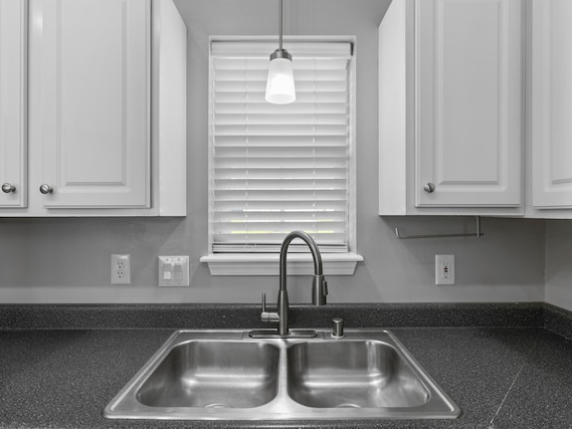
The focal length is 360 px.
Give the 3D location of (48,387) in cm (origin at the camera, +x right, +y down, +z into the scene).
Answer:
(-61, 44, 91)

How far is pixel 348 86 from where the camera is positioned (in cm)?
153

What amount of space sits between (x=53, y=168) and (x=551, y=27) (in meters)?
1.59

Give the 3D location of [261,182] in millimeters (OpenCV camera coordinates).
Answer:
(-104, -138, 1532)

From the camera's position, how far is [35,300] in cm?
143

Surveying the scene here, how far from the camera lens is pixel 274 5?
146 centimetres

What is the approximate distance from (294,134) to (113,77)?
0.71 m

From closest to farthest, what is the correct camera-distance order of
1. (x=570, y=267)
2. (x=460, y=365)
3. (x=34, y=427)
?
1. (x=34, y=427)
2. (x=460, y=365)
3. (x=570, y=267)

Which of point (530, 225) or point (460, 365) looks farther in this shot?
point (530, 225)

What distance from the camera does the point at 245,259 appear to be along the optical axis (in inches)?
55.4

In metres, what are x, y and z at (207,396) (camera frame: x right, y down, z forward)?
(-0.27, 0.61, 1.20)

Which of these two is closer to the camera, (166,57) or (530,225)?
(166,57)

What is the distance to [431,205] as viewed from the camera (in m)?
1.15

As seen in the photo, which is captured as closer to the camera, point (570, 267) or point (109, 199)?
point (109, 199)

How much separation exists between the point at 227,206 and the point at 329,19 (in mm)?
880

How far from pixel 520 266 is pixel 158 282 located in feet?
4.86

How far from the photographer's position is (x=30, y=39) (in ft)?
3.74

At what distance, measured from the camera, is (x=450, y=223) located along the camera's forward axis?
146 cm

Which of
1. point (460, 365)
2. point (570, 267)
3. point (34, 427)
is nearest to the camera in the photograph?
point (34, 427)

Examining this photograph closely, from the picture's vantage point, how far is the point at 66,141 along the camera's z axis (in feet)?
3.71

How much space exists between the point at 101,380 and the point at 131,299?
510 millimetres

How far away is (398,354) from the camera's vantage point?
117cm

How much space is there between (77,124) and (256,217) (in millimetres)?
732
